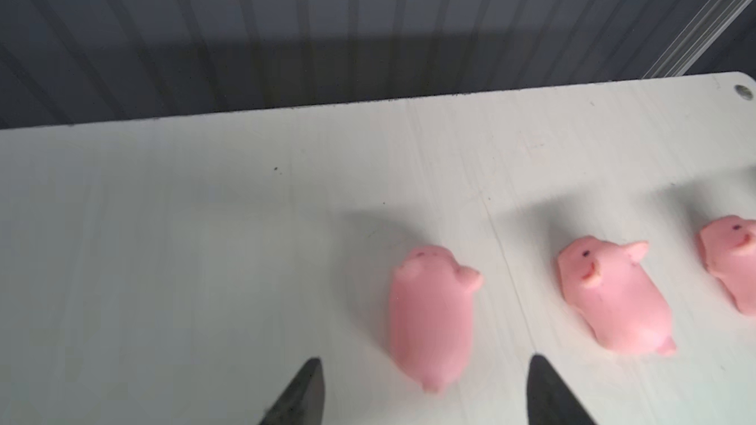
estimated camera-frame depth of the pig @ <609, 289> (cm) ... 14.8
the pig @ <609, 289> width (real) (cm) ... 3.1
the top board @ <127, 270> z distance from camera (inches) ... 5.6
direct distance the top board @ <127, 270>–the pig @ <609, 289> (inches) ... 7.3
